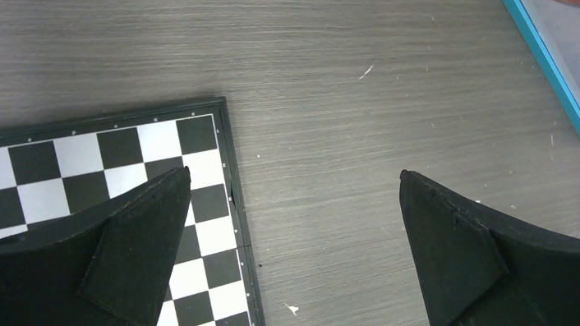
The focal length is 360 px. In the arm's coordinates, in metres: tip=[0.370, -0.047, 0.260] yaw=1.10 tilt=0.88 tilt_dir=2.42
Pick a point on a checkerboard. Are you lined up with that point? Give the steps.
Checkerboard: at (34, 174)
Where the gripper would land if lowered vertically: (234, 141)
Gap right in the picture ≈ -0.177 m
Gap up in the picture ≈ -0.026 m
Picture right, in the arm's axes = (cos(yaw), sin(yaw)) = (cos(1.10), sin(1.10)) = (0.454, 0.891)
Picture up, in the arm's axes = (-sin(yaw), cos(yaw)) = (-0.891, 0.454)
Move = gap right × picture right + gap up × picture up = -0.177 × (0.454, 0.891) + (-0.026) × (-0.891, 0.454) = (-0.057, -0.170) m
New position = tip + move = (0.370, -0.047) + (-0.057, -0.170) = (0.313, -0.217) m
Length of the move = √((-0.057)² + (-0.170)²) = 0.179 m
Lined up (within 0.02 m)? 0.179 ≥ 0.02, so no
